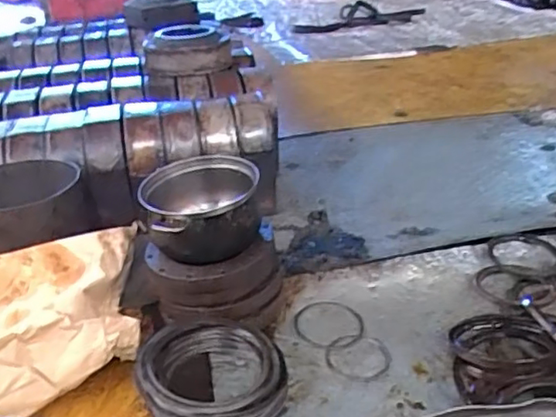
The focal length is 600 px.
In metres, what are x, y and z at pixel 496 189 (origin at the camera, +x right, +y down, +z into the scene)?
(0.616, -0.055, 1.685)

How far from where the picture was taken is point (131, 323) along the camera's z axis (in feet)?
3.434

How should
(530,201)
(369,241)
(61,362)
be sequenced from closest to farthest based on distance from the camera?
(61,362), (369,241), (530,201)

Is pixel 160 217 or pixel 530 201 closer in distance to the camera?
pixel 160 217

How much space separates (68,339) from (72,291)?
86 mm

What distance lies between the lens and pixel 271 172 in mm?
1537

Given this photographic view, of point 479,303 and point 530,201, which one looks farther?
point 530,201

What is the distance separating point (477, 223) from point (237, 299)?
2.438ft

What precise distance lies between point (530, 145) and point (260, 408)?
1.497 meters

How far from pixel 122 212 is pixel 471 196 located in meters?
0.931

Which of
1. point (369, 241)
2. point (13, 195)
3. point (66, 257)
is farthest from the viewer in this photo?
point (369, 241)

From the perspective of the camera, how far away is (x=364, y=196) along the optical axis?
157.9cm

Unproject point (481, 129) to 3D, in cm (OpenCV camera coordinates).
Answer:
(71.0, -27.6, 207.6)

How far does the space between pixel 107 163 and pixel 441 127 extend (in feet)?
3.996

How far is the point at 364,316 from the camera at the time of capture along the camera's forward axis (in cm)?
114.8

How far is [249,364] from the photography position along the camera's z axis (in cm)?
103.7

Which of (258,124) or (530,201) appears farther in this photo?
(530,201)

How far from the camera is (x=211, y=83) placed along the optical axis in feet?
5.752

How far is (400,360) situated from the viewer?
1.059 meters

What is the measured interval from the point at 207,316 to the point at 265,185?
1.840 ft

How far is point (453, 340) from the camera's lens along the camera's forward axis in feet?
3.550

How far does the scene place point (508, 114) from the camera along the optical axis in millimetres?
2241

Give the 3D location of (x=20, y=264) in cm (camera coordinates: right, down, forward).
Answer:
(-44.7, 9.7, 104.0)
